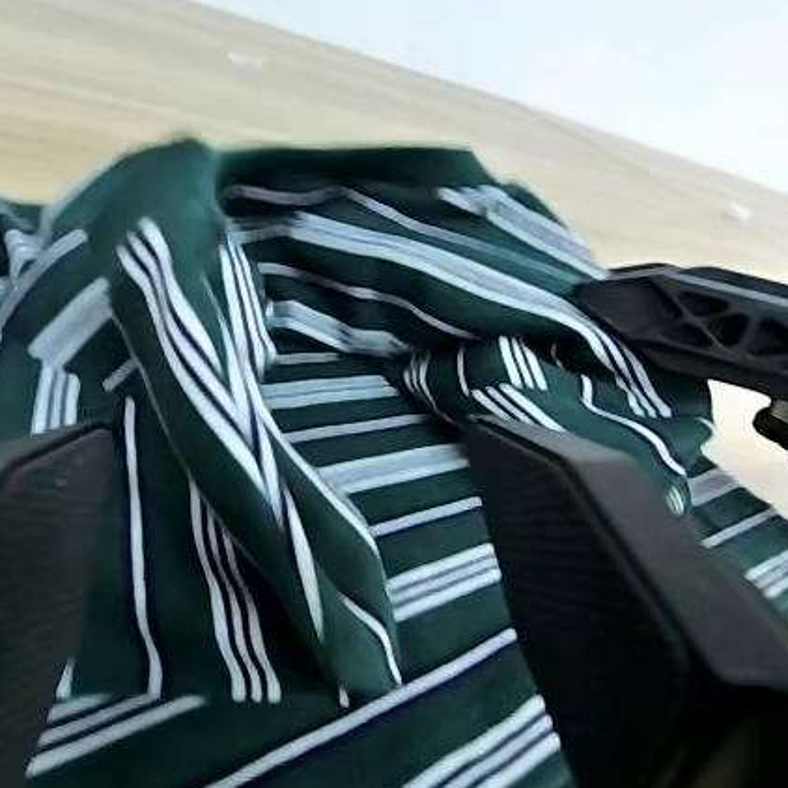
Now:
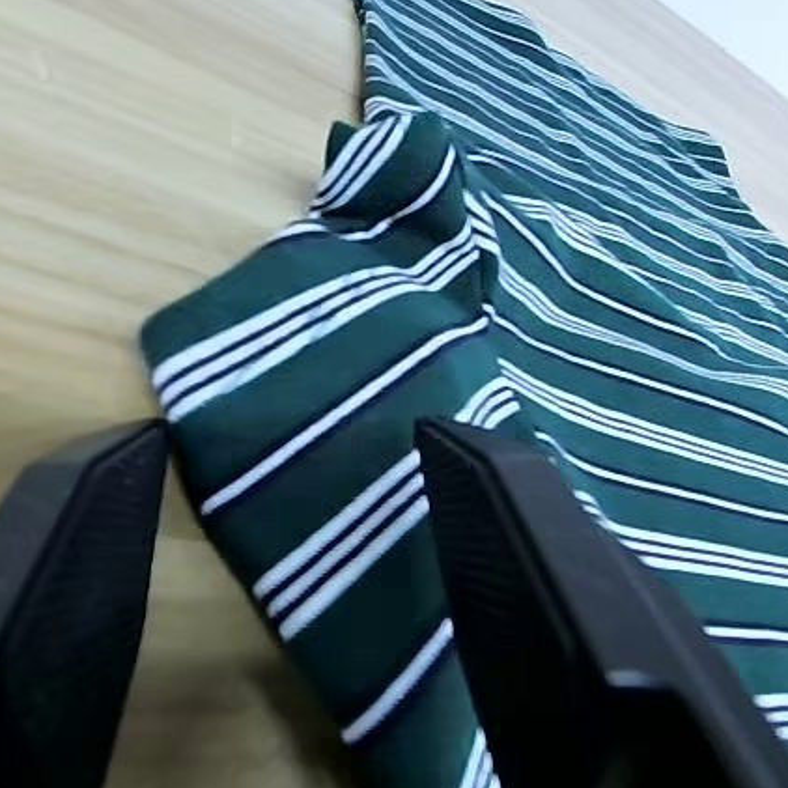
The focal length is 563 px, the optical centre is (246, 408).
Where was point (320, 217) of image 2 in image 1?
moved
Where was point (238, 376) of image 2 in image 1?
moved
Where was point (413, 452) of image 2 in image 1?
moved
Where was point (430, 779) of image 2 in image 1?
moved
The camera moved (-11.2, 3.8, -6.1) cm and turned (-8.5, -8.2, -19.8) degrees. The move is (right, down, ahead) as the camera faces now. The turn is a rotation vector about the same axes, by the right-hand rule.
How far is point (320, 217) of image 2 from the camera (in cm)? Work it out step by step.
In image 1: it moved, so can't triangulate
Depth by eye: about 14.2 cm
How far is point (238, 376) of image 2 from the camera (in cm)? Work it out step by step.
In image 1: it moved, so can't triangulate
Depth by eye: about 11.1 cm
